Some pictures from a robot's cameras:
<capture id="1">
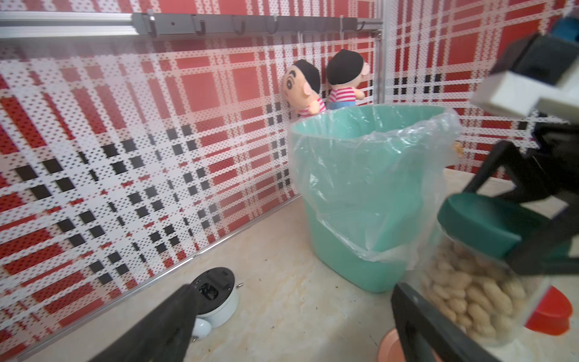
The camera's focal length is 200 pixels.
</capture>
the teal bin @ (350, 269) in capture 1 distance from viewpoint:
357 millimeters
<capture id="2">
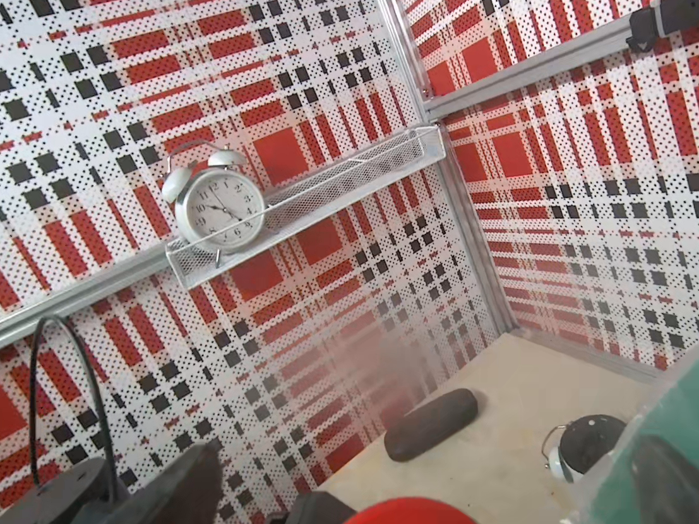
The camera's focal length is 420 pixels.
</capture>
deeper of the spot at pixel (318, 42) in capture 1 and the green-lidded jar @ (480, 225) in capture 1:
the spot at pixel (318, 42) in capture 1
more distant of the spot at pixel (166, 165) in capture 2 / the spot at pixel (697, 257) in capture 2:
the spot at pixel (166, 165) in capture 2
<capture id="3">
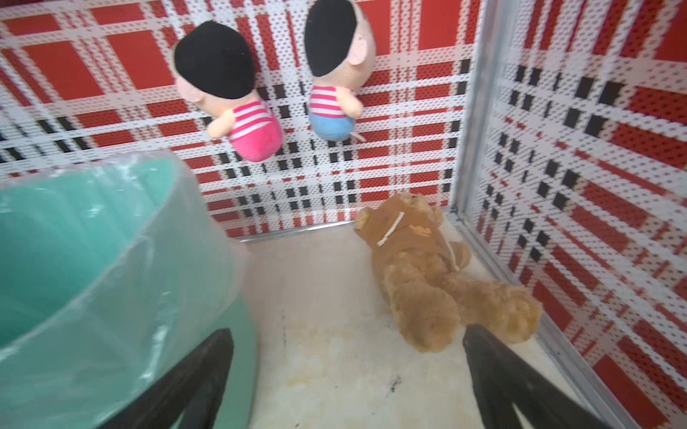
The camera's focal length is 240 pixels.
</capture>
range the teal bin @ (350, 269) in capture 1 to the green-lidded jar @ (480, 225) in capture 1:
226 millimeters
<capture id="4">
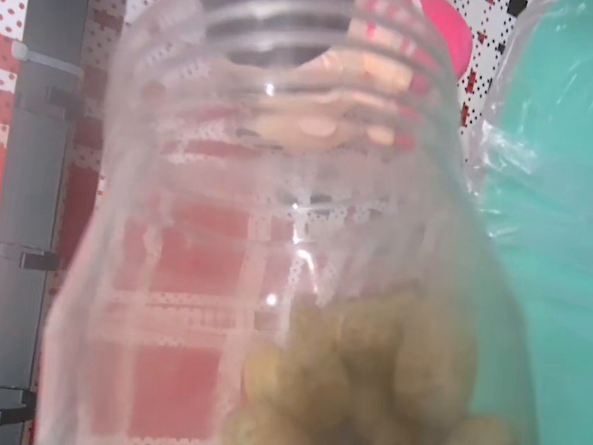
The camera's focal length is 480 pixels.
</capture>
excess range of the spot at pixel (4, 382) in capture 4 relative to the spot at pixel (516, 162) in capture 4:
80 millimeters
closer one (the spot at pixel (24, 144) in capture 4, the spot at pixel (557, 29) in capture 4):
the spot at pixel (557, 29) in capture 4
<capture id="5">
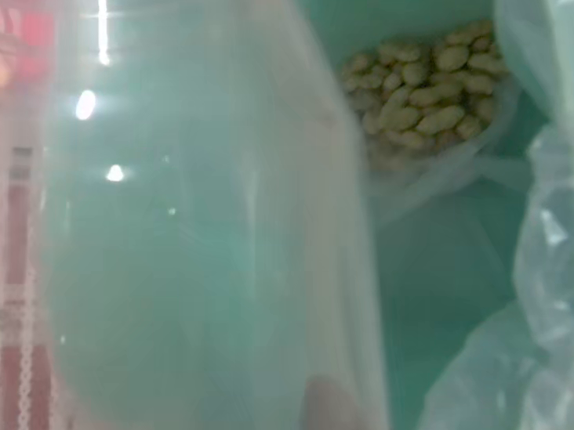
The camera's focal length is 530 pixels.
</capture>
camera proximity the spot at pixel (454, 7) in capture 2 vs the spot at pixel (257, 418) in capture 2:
the spot at pixel (454, 7) in capture 2
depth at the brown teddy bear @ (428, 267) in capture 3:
336 millimeters
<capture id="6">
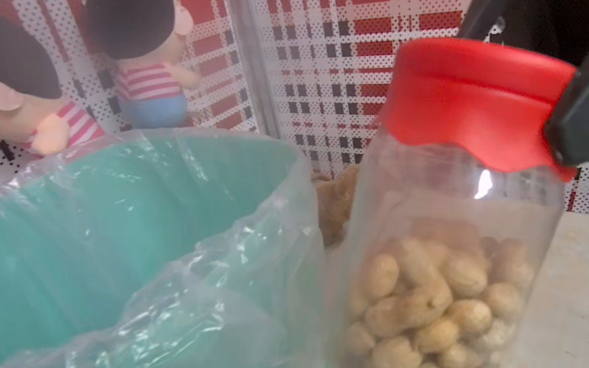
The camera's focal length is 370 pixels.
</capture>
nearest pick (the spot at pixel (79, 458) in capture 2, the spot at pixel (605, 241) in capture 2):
the spot at pixel (605, 241) in capture 2
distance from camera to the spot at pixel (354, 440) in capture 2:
830 millimeters
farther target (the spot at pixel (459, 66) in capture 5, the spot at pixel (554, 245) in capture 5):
the spot at pixel (459, 66) in capture 5
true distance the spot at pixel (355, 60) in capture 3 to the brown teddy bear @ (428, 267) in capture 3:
277 millimeters
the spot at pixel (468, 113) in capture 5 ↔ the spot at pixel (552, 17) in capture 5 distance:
275 millimeters
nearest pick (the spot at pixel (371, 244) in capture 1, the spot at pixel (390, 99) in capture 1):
the spot at pixel (371, 244) in capture 1
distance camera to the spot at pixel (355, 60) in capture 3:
312 millimeters
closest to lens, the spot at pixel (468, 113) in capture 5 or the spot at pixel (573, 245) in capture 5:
the spot at pixel (573, 245) in capture 5
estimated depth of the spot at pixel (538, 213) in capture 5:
118 millimeters
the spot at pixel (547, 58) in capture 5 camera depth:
118 millimeters
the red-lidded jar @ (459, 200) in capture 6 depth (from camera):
107 millimeters
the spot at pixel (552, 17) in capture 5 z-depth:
117 millimeters
